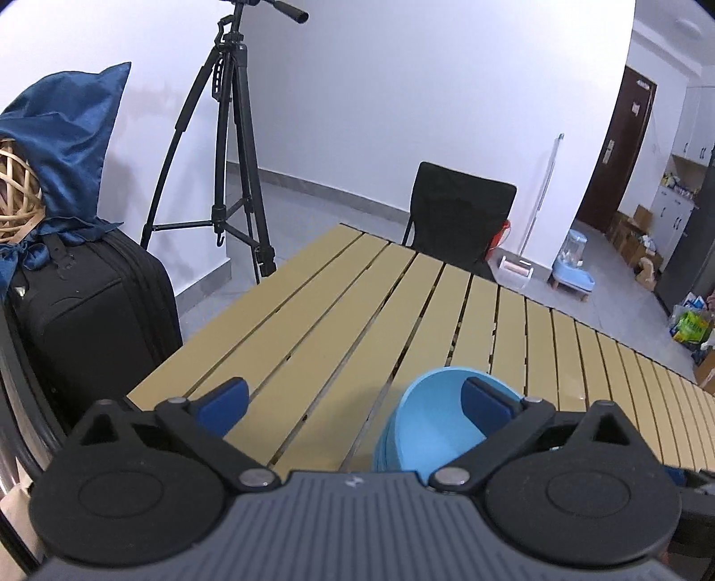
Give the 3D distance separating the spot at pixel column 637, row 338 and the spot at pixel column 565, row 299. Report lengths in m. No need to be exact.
0.58
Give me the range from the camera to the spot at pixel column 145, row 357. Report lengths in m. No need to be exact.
0.42
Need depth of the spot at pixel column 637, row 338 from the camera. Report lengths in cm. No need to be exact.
146
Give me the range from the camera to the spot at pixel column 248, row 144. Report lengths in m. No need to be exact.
0.54
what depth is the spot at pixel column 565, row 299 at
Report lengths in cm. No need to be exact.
161
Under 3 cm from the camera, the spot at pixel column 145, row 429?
Nope
